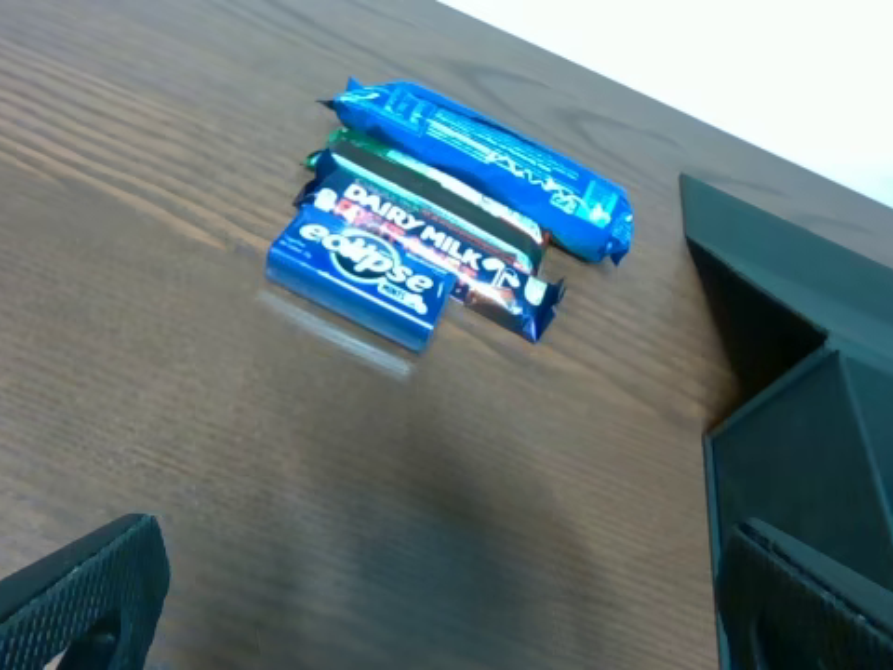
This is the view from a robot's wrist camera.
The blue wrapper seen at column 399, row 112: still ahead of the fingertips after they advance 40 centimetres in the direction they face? No.
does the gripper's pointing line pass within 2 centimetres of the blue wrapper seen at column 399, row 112 No.
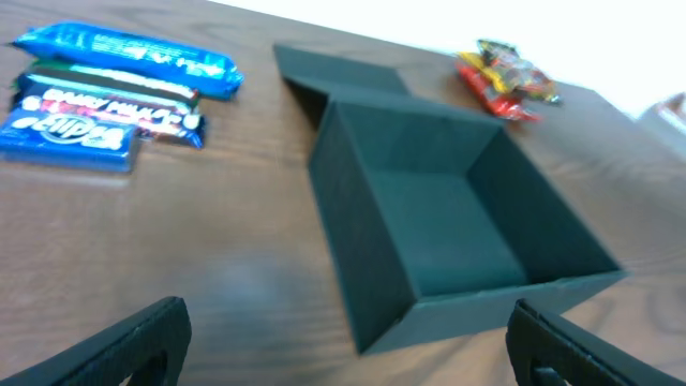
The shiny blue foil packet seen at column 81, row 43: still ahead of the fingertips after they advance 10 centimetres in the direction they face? Yes.
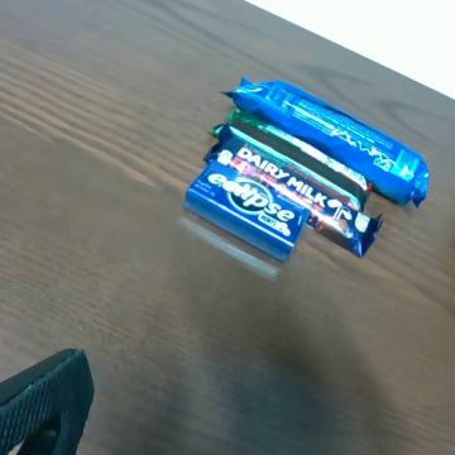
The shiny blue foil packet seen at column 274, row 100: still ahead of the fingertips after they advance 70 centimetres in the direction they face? No.
